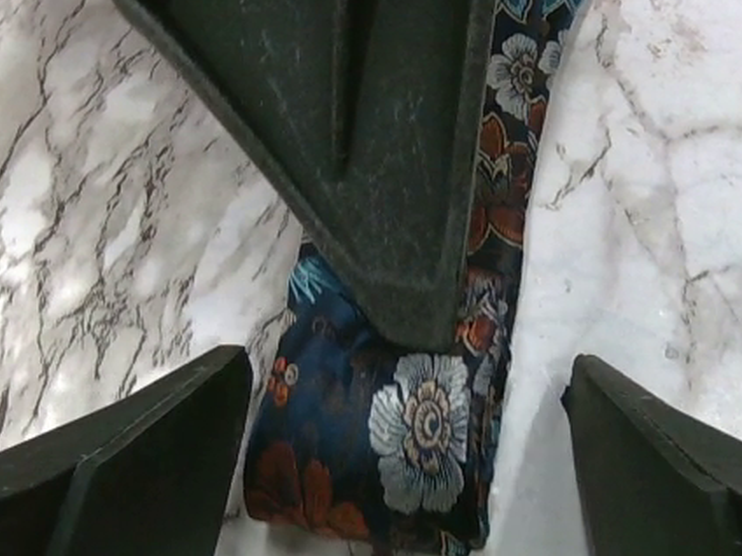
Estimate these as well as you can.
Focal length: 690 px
lens-to-white flower at (420,415) distance ... 12 centimeters
lens-to-floral necktie at (375,432) distance ... 12 centimeters
